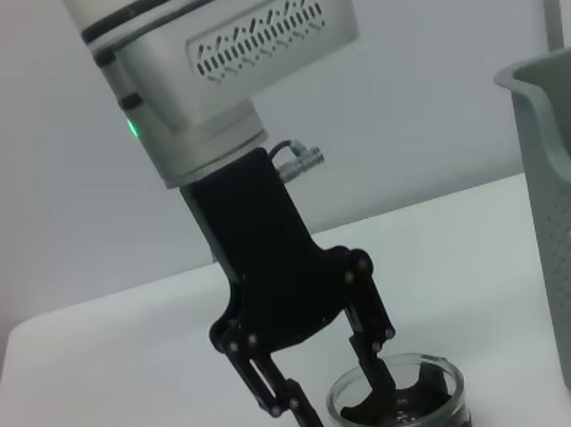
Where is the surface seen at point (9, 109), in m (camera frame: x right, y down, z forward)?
(-0.247, -0.094, 0.805)

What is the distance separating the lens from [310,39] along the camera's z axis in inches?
16.12

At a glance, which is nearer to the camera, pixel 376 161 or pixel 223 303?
pixel 223 303

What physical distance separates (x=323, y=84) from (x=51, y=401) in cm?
38.4

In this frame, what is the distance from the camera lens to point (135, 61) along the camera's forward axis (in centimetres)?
40.2

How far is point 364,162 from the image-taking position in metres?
0.886

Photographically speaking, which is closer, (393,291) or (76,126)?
(393,291)

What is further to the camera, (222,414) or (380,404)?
(222,414)

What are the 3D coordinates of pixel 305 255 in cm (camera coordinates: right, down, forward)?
(1.0, 2.2, 45.0)

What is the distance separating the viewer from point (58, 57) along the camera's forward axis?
0.800m

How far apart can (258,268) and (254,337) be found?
36 millimetres

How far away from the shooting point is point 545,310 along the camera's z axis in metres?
0.617

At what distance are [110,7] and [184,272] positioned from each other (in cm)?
48.2

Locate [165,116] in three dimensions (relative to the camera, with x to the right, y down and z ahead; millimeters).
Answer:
(-55, -45, 409)

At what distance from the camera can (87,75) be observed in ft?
2.655

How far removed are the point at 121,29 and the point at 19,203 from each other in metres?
0.458

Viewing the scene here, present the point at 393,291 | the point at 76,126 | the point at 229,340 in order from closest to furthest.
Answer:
the point at 229,340 < the point at 393,291 < the point at 76,126

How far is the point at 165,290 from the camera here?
83.5cm

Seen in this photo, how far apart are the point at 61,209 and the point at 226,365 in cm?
26.9

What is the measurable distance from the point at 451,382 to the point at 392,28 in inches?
18.06

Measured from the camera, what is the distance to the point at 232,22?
39.9 centimetres

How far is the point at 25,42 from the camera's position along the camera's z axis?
0.792 meters

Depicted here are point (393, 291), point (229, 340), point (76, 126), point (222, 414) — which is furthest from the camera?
point (76, 126)
